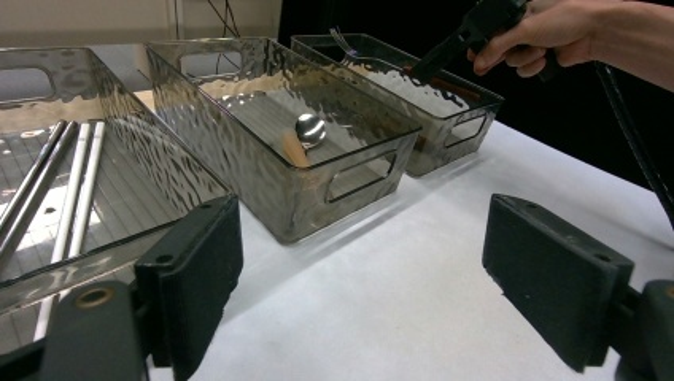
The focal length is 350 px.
width check, the spoon @ <310, 124> vs 1.7 centimetres: is it wider yep
What depth does the camera see the spoon @ <310, 124> at in centimetres? No need to be exact. 38
